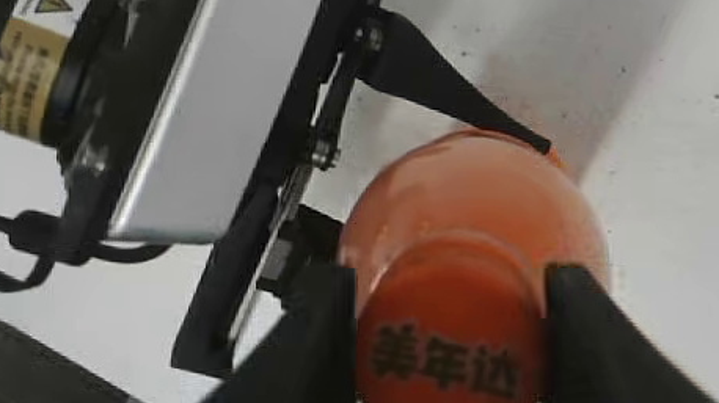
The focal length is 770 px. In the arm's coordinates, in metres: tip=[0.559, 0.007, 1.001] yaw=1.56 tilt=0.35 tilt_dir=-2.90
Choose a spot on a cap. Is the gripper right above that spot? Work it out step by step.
Cap: at (452, 359)
Spot straight below the gripper: (453, 325)
Offset right in the picture ≈ 0.001 m
Offset up in the picture ≈ -0.003 m
Picture right, in the arm's axes = (cos(yaw), sin(yaw)) = (cos(1.56), sin(1.56)) = (0.011, 1.000)
Picture up, in the arm's axes = (-sin(yaw), cos(yaw)) = (-1.000, 0.011)
Move = offset right × picture right + offset up × picture up = 0.001 × (0.011, 1.000) + (-0.003) × (-1.000, 0.011) = (0.003, 0.001) m
Target = tip + move = (0.559, 0.007) + (0.003, 0.001) = (0.562, 0.008) m
Length of the move = √(0.003² + 0.001²) = 0.003 m
Lined up (within 0.02 m)? 0.003 < 0.02, so yes
